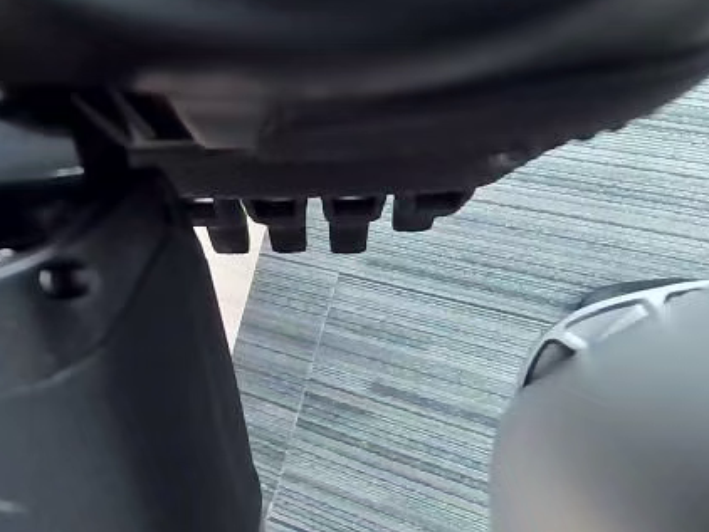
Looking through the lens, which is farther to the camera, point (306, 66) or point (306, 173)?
point (306, 173)

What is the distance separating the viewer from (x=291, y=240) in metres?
0.12

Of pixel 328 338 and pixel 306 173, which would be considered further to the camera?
pixel 328 338

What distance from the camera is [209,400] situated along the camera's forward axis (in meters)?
0.07

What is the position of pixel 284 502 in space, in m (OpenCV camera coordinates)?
(-0.085, 0.293, 0.599)

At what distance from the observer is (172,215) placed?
6.5cm

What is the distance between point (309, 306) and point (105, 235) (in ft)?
1.93

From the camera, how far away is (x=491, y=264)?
1.977 feet

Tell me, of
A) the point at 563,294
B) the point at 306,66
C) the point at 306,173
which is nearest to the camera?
the point at 306,66

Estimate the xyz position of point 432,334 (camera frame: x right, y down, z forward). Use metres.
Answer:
(0.090, 0.081, 0.601)

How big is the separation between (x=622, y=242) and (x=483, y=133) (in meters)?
0.58

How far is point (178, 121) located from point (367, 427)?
577 mm

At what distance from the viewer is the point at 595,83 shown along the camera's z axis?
58 mm

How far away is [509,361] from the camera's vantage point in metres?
0.58

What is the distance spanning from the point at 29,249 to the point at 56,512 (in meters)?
0.03

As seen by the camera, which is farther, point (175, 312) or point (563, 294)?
point (563, 294)

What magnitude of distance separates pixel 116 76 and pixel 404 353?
0.57 m

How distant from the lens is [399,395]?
596 millimetres

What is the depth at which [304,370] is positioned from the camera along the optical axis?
62.5cm

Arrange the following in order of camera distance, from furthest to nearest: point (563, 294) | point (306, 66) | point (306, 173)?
point (563, 294), point (306, 173), point (306, 66)

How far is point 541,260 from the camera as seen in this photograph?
593mm

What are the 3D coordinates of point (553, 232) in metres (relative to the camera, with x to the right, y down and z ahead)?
(0.217, -0.035, 0.595)

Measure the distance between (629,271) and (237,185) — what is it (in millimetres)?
582
